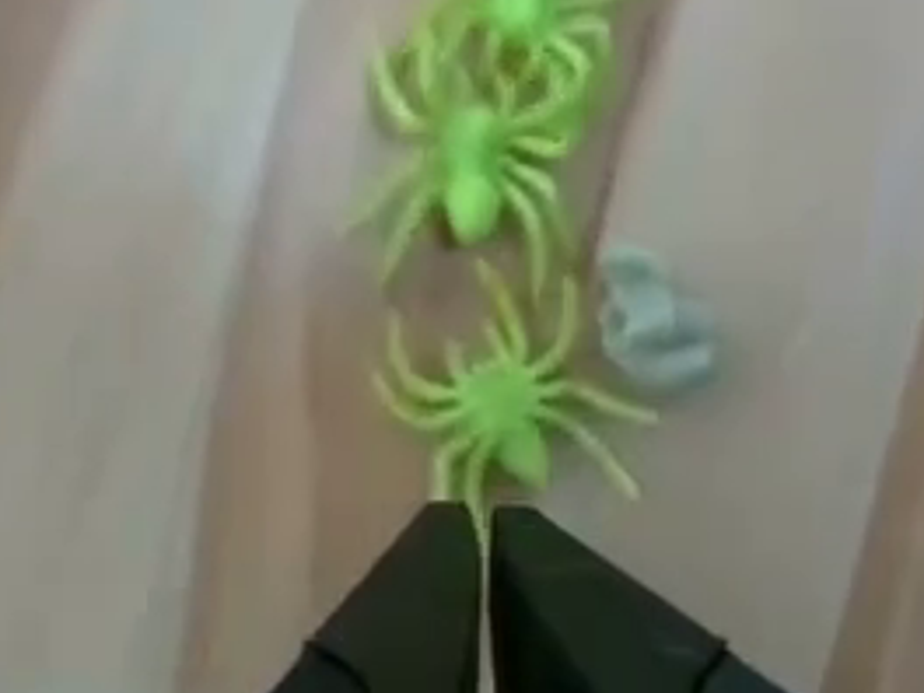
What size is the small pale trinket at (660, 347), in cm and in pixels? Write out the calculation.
Actual size: about 1.5 cm
Edge pixels: (657, 265), (663, 395)
Apparent size = sqrt((663 - 657)^2 + (395 - 265)^2) = 130 px
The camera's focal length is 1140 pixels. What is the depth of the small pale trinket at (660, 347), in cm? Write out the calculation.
Depth = focal length * actual size / apparent size = 1140 * 1.5 / 130 = 13.2 cm
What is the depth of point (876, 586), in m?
0.142
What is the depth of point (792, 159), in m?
0.136
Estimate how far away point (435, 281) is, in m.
0.127
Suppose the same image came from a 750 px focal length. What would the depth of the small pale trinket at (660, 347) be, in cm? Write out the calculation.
Depth = focal length * actual size / apparent size = 750 * 1.5 / 130 = 8.7 cm
